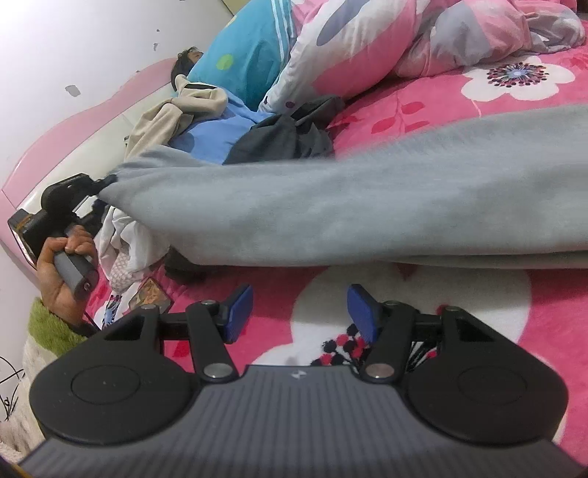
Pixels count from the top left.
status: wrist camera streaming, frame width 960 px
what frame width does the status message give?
the frame width is 960 px.
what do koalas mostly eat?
eucalyptus leaves
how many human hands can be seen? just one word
one
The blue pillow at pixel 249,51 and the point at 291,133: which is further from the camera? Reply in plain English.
Of the blue pillow at pixel 249,51 and the point at 291,133, the one farther from the camera is the blue pillow at pixel 249,51.
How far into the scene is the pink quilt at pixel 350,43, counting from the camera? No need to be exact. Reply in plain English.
The camera is separated from the pink quilt at pixel 350,43 by 0.42m.
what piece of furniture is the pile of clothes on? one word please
bed
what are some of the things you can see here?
grey cloth, pillows, piled clothes, a gripper
